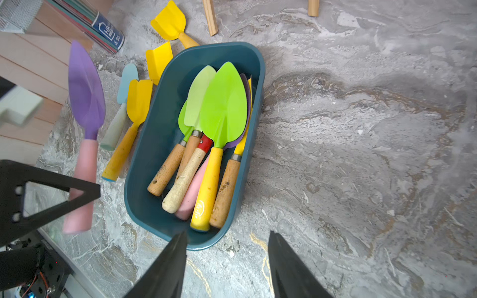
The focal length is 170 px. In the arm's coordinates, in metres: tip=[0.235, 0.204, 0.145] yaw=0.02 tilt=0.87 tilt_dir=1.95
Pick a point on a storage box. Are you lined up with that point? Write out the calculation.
Storage box: pixel (154, 123)
Spot straight below the gripper: (269, 223)
Offset right in the picture ≈ -0.156 m
Offset up in the picture ≈ 0.132 m
Picture right, in the arm's axes = (cos(yaw), sin(yaw)) = (cos(0.02), sin(0.02)) = (1.000, 0.020)
Picture up, in the arm's axes = (-sin(yaw), cos(yaw)) = (-0.020, 1.000)
Move = offset right · picture right + offset up · picture up = -0.156 · (1.000, 0.020) + 0.132 · (-0.020, 1.000) = (-0.159, 0.129) m
Target = tip + move = (0.235, 0.204) + (-0.159, 0.129) = (0.076, 0.333) m
Length of the move = √((-0.159)² + 0.129²) = 0.205 m
Lined up (within 0.02 m)? 0.205 ≥ 0.02, so no
